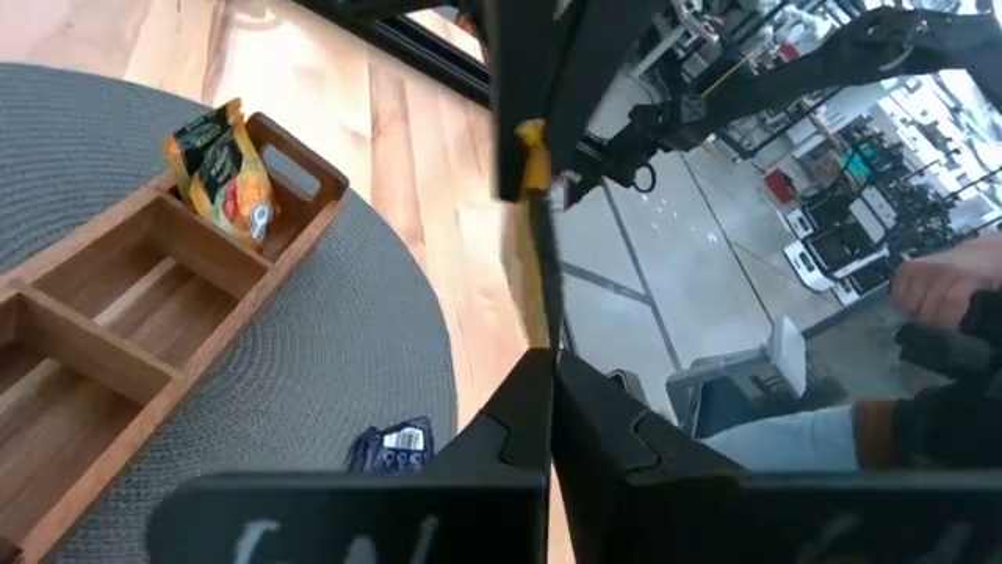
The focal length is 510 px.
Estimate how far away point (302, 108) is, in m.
0.44
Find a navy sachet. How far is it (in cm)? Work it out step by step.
Location: (392, 451)
Endpoints: (348, 460), (432, 441)
Size in pixels = √((432 − 348)² + (460 − 441)²) = 86 px
Physical size ≈ 5.3 cm
Depth = focal length × physical size ÷ size in pixels = 510 × 5.3 ÷ 86 = 31.4 cm
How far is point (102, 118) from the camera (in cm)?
31.0
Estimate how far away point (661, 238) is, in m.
3.15
